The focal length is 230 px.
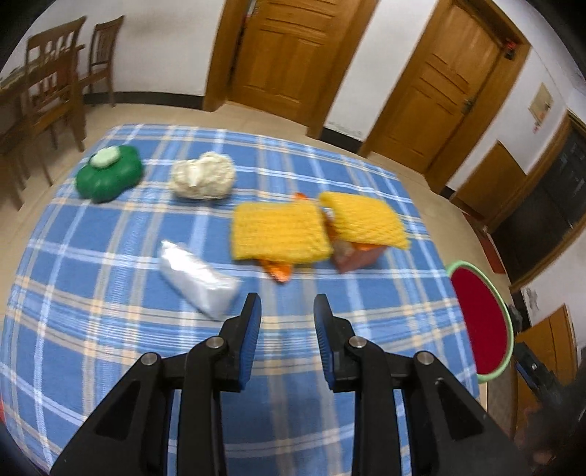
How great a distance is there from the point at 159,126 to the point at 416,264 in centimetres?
45.5

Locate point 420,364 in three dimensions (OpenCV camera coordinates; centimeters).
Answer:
(4.5, 4.3, 6.0)

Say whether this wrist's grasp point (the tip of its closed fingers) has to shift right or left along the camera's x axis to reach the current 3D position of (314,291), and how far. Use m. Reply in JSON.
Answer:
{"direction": "right", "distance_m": 0.022}

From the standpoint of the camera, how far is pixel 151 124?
29.8cm

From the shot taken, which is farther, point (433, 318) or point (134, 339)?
point (433, 318)

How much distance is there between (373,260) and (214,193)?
0.179 metres

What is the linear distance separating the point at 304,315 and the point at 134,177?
237mm

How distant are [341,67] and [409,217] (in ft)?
4.783

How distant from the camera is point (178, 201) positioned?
0.220m

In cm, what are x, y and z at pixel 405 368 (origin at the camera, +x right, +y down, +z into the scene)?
(4.2, 4.7, 6.5)

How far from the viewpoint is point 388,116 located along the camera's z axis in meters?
1.428

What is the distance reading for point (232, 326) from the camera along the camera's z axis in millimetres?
90

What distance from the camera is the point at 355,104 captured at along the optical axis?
4.580ft

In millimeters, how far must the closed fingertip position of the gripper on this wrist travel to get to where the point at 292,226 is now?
83

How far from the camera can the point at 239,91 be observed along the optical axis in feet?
5.366

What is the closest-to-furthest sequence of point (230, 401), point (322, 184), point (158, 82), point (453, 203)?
point (230, 401), point (322, 184), point (158, 82), point (453, 203)

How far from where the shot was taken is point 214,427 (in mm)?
42

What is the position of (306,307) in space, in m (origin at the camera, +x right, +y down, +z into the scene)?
(0.014, 0.057, 0.192)

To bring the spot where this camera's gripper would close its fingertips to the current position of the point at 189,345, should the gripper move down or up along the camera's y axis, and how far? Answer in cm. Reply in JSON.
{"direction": "down", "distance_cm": 4.3}

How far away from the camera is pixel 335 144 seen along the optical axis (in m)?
1.686

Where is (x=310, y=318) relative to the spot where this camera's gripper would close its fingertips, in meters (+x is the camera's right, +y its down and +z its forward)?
(0.018, 0.031, 0.056)

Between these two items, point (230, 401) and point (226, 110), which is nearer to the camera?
point (230, 401)

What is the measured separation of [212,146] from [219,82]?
1.648m

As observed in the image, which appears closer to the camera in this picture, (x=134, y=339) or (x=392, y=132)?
(x=134, y=339)

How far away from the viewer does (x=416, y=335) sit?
0.201 meters

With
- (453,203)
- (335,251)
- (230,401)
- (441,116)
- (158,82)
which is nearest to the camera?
(230,401)

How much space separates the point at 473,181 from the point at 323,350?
8.256 ft
